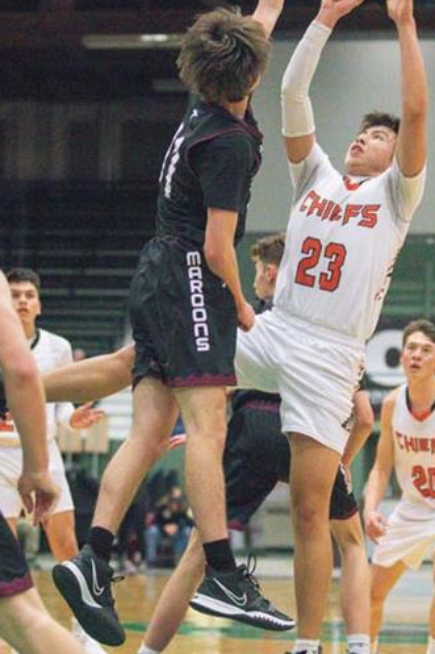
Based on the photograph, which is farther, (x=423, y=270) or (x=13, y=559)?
(x=423, y=270)

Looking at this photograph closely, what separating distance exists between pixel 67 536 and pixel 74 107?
18.2 meters

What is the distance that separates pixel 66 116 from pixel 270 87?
1004 centimetres

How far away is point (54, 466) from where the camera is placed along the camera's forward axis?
10.2 metres

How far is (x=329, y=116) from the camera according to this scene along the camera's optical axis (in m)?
17.8

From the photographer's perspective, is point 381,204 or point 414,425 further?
point 414,425

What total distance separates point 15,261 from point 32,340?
16.5 m

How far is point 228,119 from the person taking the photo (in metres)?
5.89

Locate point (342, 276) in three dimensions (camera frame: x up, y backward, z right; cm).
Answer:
(19, -634, 46)

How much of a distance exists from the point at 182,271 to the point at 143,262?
0.23 meters

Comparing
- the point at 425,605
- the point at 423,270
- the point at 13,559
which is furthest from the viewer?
the point at 423,270

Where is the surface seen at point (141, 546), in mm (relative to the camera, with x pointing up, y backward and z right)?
(-2912, -22603, -1011)

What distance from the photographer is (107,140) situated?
2741 cm

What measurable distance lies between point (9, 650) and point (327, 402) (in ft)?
17.7

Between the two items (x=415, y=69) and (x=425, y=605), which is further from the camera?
(x=425, y=605)

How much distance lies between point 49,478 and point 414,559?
5233 millimetres

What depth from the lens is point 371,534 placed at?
30.0 feet

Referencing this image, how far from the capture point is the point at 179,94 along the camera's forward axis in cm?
2680

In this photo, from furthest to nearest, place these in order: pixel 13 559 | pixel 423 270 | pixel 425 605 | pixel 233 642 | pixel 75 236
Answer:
pixel 75 236, pixel 423 270, pixel 425 605, pixel 233 642, pixel 13 559

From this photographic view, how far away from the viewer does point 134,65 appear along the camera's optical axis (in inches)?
1035

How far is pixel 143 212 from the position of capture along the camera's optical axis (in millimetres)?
26516

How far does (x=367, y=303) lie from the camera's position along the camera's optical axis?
6386mm

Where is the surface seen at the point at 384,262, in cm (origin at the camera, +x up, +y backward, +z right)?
(24, -639, 62)
